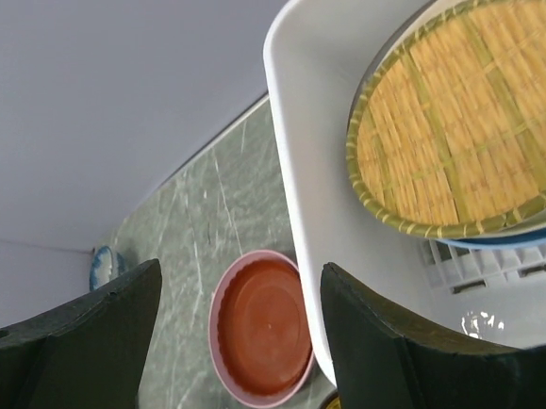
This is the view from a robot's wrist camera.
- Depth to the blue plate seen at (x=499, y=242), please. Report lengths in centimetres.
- approx. 23.1 centimeters
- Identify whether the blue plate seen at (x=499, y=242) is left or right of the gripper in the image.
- right
